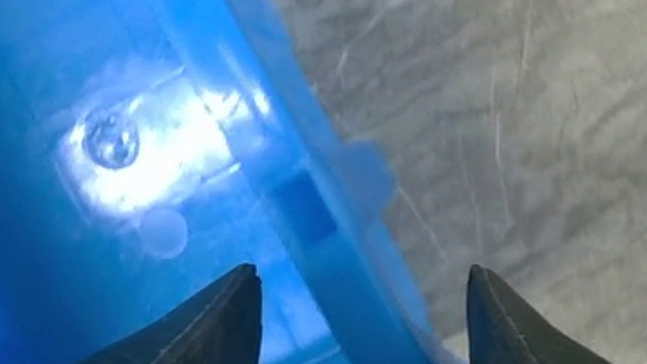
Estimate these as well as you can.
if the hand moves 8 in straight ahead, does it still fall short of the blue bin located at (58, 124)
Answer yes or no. no
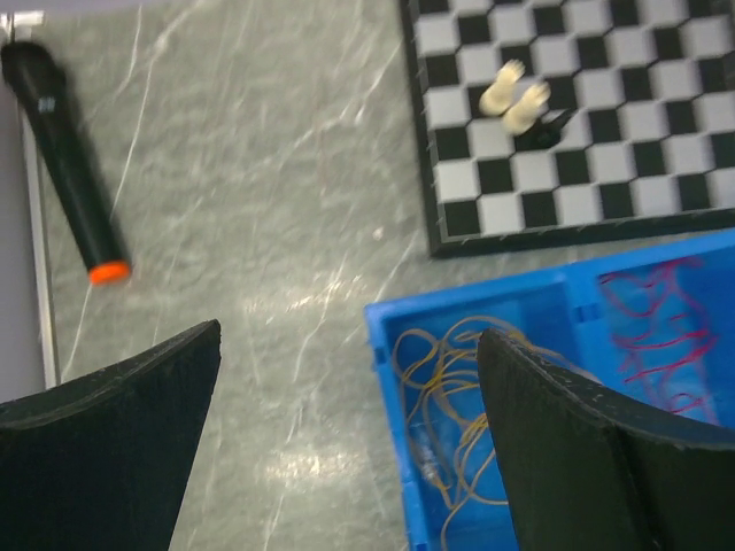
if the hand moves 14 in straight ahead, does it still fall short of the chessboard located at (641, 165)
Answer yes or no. no
